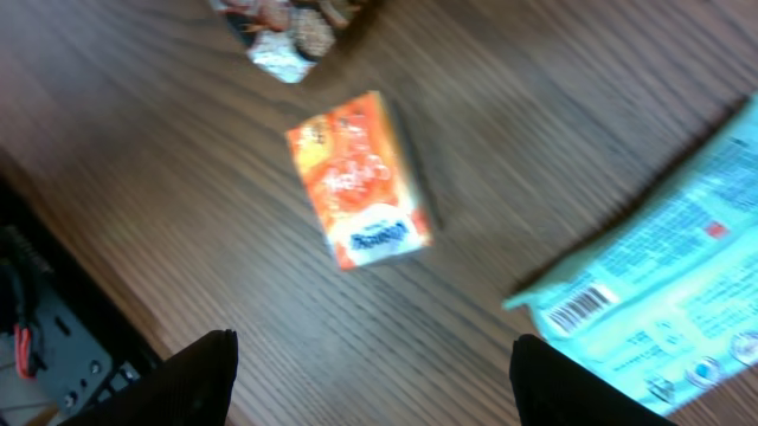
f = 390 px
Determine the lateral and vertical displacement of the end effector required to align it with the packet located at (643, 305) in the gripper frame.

Right: 110mm; down: 30mm.

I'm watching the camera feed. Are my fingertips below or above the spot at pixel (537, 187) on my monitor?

Below.

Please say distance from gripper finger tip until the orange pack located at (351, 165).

About 101mm.

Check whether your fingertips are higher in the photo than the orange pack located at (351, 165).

No.

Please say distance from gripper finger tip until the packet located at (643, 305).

About 127mm.

